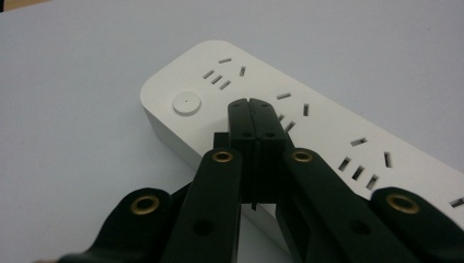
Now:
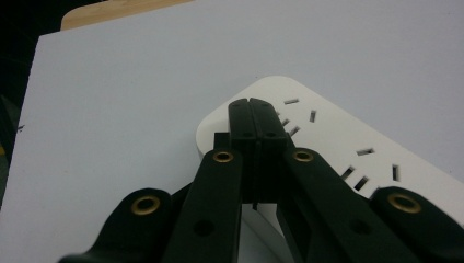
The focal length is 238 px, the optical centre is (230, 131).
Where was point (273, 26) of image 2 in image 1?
[219, 0]
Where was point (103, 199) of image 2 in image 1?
[62, 164]
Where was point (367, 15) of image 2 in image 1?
out of view
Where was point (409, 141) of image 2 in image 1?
[332, 92]
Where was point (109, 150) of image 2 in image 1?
[65, 122]
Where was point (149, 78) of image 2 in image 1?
[100, 54]
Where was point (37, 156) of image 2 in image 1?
out of view
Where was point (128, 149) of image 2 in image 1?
[84, 119]
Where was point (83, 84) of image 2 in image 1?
[33, 64]
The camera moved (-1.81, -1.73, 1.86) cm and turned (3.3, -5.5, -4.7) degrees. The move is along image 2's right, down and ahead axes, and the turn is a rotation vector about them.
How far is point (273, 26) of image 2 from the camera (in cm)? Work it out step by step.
Match in image 1: (219, 0)
Lens distortion: small
Without the rotation = (219, 0) rotated by (-3.3, 5.5, 4.7) degrees = (252, 18)
Parallax in x = 252 - 273 = -21 px
Pixels from centre = 252 - 230 = 22 px
Depth = (focal length × move right - pixels from centre × move ahead) / parallax = (238 × (-1.81) - 22 × 1.86) / (-21) = (-430.78 - 40.92) / (-21) = -471.7 / (-21) = 22.5 cm
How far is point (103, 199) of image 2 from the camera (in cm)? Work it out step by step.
Match in image 1: (62, 164)
Lens distortion: small
Without the rotation = (62, 164) rotated by (-3.3, 5.5, 4.7) degrees = (91, 163)
Parallax in y = 163 - 199 = -36 px
Pixels from centre = 163 - 131 = 32 px
Depth = (focal length × move down - pixels from centre × move ahead) / parallax = (238 × (-1.73) - 32 × 1.86) / (-36) = (-411.74 - 59.52) / (-36) = -471.26 / (-36) = 13.1 cm
